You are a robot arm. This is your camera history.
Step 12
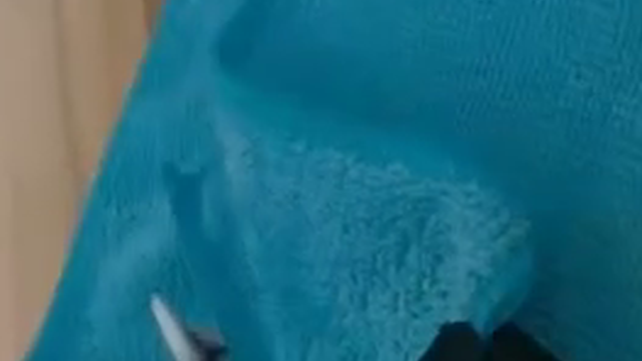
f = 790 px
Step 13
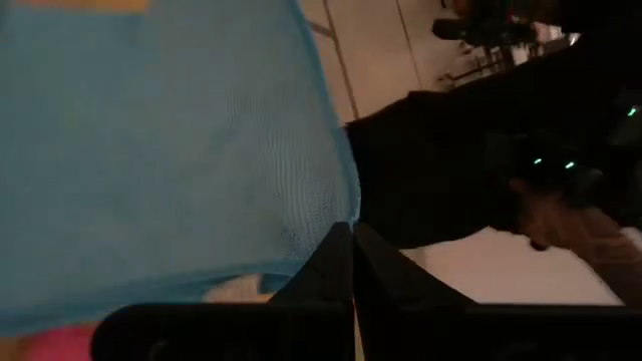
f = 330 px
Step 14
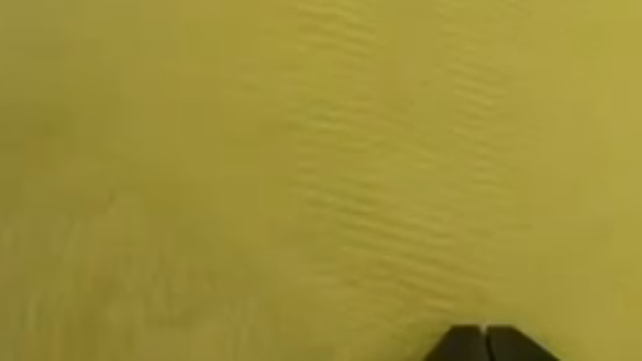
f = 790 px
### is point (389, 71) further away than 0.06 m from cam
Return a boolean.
true

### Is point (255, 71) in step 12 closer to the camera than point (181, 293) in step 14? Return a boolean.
false

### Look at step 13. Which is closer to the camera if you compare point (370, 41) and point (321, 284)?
point (321, 284)

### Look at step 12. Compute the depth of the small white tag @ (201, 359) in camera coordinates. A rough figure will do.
0.16 m

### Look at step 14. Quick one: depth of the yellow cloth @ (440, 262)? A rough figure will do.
0.11 m

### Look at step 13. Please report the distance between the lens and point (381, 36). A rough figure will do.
2.55 m

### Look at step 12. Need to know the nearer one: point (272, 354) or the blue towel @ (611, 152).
the blue towel @ (611, 152)

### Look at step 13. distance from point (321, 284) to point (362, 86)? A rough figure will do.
2.31 m

